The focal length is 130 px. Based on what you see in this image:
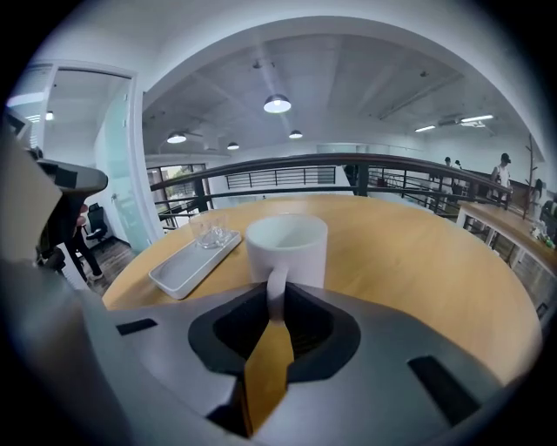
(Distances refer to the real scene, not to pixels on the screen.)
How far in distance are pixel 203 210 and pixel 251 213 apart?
2.933ft

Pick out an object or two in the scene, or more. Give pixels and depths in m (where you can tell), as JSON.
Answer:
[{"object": "tray", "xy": [187, 266], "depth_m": 0.196}, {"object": "metal railing", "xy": [363, 174], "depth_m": 0.754}, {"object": "cup", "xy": [287, 250]}]

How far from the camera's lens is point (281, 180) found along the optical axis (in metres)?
5.963

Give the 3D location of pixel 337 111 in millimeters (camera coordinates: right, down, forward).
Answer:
(2135, -4023, 3762)

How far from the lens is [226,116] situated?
3786 millimetres

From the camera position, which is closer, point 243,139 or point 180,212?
point 180,212

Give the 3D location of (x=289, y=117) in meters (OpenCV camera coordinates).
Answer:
(0.403, -3.943, 4.244)

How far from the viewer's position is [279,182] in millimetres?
6014

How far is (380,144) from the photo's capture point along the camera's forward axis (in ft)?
13.862

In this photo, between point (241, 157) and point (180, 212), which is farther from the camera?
point (241, 157)

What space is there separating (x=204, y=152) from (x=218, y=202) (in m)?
2.460

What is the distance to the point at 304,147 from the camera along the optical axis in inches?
207.48

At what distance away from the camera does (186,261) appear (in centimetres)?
20.7

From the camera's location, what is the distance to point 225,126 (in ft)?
14.033

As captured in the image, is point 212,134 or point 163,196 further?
point 163,196

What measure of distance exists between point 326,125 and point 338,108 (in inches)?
31.96

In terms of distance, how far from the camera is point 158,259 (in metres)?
0.231

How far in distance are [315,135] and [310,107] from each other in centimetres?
113.4
